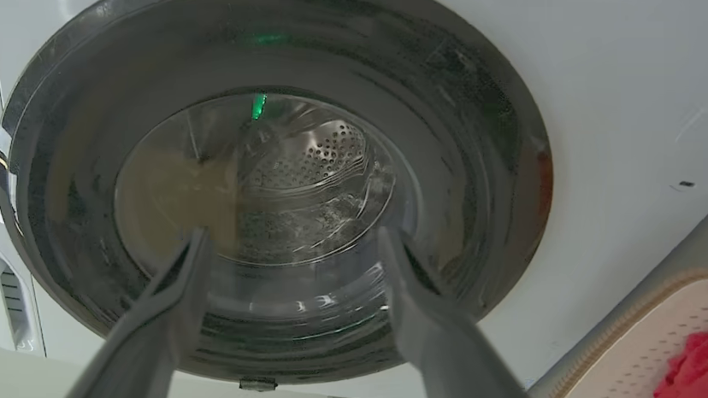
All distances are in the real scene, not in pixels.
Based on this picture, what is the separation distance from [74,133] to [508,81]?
13.10 inches

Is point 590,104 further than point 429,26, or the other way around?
point 590,104

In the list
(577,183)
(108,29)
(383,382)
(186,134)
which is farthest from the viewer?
(383,382)

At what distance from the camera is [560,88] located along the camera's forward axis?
0.390m

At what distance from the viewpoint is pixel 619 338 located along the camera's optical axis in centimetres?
43.7

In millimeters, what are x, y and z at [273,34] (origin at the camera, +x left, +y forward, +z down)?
(53, 273, -107)

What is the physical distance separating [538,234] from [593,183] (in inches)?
3.40

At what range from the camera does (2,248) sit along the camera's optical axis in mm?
406

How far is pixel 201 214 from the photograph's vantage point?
1.450 ft

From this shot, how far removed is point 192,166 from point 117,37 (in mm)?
154

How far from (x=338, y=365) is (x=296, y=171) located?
10.03 inches

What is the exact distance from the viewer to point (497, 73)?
0.335 metres

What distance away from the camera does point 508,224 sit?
15.95 inches

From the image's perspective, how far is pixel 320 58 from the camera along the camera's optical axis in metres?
0.296

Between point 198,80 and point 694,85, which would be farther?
point 694,85

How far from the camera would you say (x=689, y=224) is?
52.6 cm

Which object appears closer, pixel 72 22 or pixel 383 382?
pixel 72 22

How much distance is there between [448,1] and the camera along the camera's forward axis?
1.071 feet

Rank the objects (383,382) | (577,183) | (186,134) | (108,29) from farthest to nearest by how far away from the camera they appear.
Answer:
(383,382) > (577,183) > (186,134) > (108,29)

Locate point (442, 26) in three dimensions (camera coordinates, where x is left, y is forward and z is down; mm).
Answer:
(-59, 308, -119)

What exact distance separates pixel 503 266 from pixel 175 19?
36.4 centimetres

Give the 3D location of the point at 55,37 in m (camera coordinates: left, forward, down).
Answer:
(0.210, 0.272, -0.116)

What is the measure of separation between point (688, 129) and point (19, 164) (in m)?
0.604
